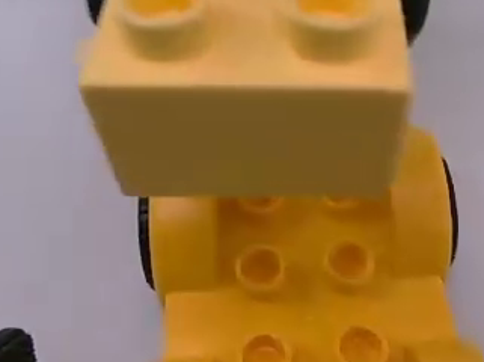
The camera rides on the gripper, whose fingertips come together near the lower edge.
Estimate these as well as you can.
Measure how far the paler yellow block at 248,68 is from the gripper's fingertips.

56 millimetres

